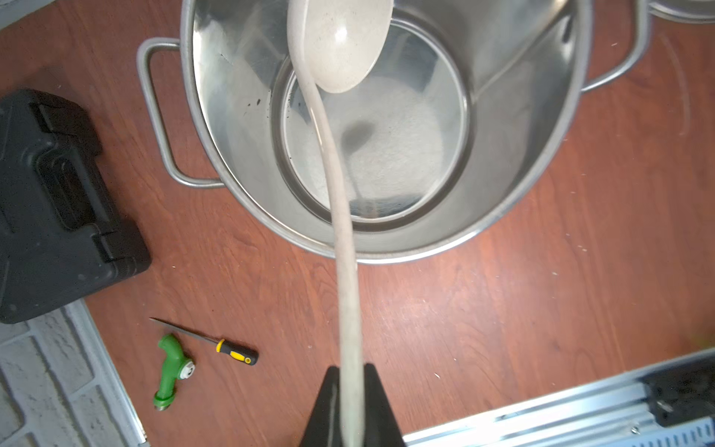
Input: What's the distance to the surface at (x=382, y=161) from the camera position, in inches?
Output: around 12.7 in
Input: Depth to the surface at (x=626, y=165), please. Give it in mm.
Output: around 313 mm
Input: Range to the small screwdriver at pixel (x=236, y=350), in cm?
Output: around 36.2 cm
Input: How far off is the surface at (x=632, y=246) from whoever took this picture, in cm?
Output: around 32.5 cm
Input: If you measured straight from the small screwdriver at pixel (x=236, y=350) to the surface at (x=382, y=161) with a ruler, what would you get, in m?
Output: around 0.323 m
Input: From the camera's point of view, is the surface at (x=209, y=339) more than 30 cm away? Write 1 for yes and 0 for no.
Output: 1
